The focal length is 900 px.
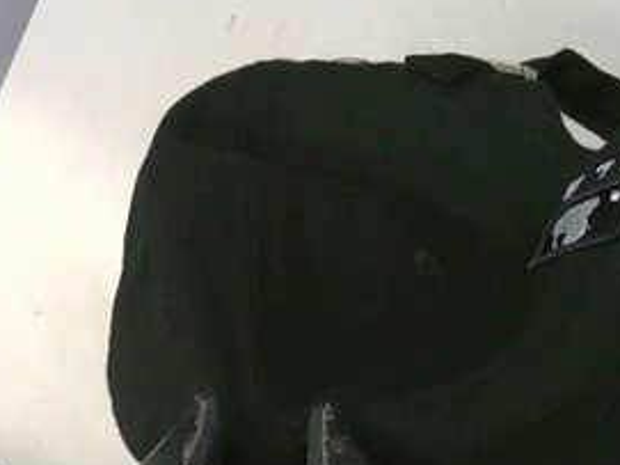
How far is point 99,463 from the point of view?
66.9 centimetres

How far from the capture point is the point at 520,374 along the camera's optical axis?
0.563 ft

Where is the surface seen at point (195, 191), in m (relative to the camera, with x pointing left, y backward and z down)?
(0.025, -0.196, -0.009)

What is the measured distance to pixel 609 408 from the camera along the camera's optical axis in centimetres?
16.7

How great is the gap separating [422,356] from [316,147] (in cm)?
5.7

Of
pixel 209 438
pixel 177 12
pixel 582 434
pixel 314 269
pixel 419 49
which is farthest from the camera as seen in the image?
pixel 177 12

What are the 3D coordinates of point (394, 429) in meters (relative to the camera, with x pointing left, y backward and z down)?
(-0.015, -0.162, 0.036)

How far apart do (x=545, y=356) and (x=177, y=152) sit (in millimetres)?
92

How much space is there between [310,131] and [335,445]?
10.7 centimetres

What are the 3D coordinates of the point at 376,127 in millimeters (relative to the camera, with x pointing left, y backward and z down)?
(-16, -215, -24)

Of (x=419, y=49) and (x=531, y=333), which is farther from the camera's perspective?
(x=419, y=49)

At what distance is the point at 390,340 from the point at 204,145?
62 mm

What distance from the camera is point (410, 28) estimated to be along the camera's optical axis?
606mm

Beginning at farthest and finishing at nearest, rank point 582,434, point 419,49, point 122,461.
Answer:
point 122,461 > point 419,49 > point 582,434

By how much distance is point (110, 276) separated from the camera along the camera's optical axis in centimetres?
70.0

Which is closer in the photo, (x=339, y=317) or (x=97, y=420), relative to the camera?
(x=339, y=317)

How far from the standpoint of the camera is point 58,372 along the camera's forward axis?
710mm

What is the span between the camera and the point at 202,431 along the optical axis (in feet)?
0.407

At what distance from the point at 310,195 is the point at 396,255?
23mm

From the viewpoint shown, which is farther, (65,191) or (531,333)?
(65,191)

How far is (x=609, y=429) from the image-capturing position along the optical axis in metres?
0.166

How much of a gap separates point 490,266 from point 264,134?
60 mm

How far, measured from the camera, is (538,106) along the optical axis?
0.223 metres
